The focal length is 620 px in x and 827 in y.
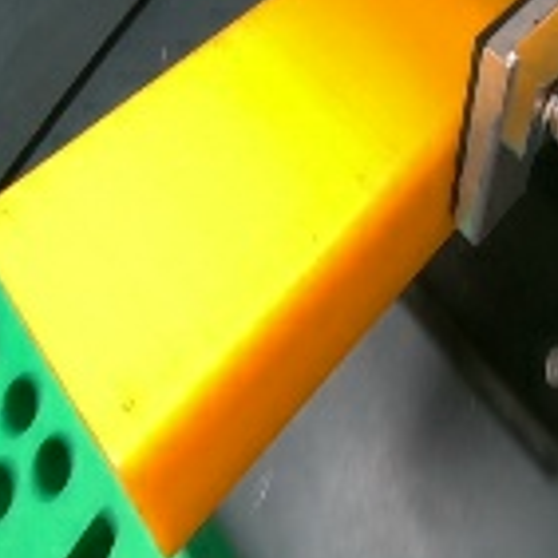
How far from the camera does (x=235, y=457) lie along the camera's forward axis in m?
0.116

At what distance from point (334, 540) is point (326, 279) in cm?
22.0

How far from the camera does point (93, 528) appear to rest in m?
0.302

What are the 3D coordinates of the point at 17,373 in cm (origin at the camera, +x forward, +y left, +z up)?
(32.8, 12.9, -3.5)

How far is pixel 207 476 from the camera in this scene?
4.36 inches

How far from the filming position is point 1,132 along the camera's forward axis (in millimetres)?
411

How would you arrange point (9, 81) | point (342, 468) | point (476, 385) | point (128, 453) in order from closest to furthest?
point (128, 453), point (476, 385), point (342, 468), point (9, 81)

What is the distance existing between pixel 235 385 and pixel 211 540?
22.9 cm

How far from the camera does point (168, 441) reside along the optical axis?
9.6 centimetres

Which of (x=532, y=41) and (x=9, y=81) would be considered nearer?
(x=532, y=41)

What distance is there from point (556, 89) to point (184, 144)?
0.229 feet

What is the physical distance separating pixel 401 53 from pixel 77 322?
7.5 cm

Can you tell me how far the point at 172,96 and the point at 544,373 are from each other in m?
0.218

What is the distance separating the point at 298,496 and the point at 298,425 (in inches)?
1.04

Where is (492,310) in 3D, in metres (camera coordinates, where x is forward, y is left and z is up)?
(0.292, -0.104, -0.012)

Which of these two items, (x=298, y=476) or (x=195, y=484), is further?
(x=298, y=476)

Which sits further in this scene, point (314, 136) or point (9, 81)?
point (9, 81)

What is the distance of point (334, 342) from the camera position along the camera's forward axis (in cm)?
12.4

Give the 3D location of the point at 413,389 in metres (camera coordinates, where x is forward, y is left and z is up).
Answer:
(0.306, -0.067, -0.041)

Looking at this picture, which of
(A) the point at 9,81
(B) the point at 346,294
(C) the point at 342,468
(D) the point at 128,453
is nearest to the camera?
(D) the point at 128,453

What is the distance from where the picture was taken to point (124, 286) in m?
0.107

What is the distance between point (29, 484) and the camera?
313 mm

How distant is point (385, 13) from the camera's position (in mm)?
135
